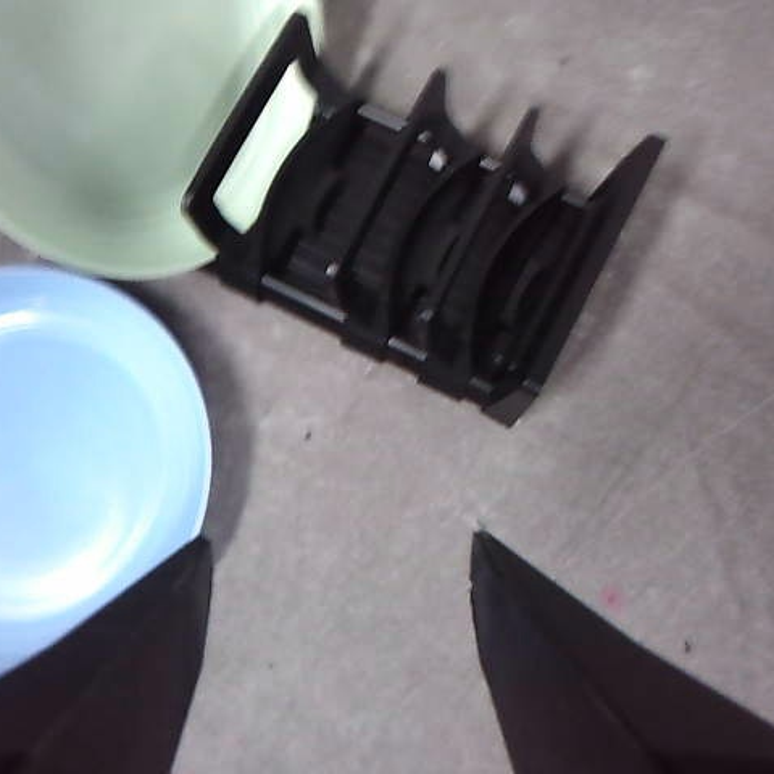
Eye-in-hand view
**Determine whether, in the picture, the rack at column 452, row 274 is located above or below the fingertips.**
above

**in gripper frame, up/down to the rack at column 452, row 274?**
up: 0.3 in

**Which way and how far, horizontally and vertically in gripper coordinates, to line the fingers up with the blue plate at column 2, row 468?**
left: 6.5 in, then down: 3.8 in

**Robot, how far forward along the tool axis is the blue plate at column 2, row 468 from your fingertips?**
8.6 in

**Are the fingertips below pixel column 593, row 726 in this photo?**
no

